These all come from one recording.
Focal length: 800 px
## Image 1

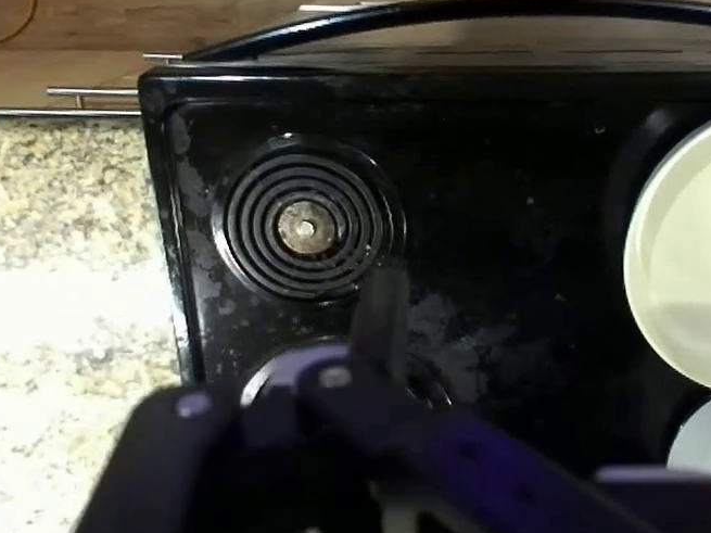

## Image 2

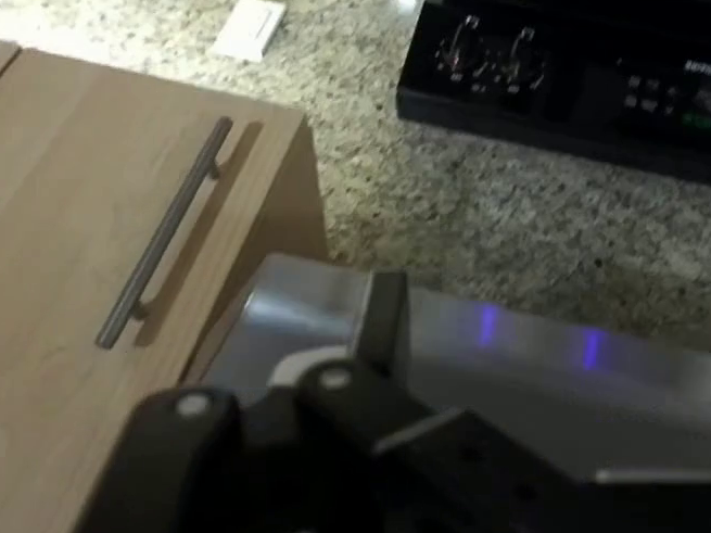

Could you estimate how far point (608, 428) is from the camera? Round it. The distance between the lens and point (608, 428) is 40 centimeters.
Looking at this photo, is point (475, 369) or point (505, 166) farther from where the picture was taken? Between point (475, 369) and point (505, 166), the one lying at greater depth is point (505, 166).
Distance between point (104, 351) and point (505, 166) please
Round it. The direct distance between point (104, 351) and point (505, 166) works out to 60 centimeters.
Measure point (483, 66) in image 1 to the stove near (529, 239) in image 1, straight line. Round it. Point (483, 66) in image 1 and the stove near (529, 239) in image 1 sit about 16 centimeters from each other.
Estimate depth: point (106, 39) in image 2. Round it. The picture puts point (106, 39) in image 2 at a depth of 115 centimeters.
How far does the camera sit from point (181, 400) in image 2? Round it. The estimated depth of point (181, 400) in image 2 from the camera is 11 centimeters.
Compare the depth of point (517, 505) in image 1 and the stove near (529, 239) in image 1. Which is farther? Given point (517, 505) in image 1 and the stove near (529, 239) in image 1, the farther one from the lens is the stove near (529, 239) in image 1.
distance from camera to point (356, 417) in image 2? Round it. In camera coordinates, point (356, 417) in image 2 has a depth of 11 centimeters.
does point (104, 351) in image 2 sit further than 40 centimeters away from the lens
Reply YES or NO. YES
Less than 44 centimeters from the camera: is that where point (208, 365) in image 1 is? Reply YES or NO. NO
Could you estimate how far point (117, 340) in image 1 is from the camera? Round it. Point (117, 340) in image 1 appears at a camera distance of 90 centimeters.
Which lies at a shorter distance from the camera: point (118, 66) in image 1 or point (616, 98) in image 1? Measured from the camera, the closer of point (118, 66) in image 1 and point (616, 98) in image 1 is point (616, 98) in image 1.
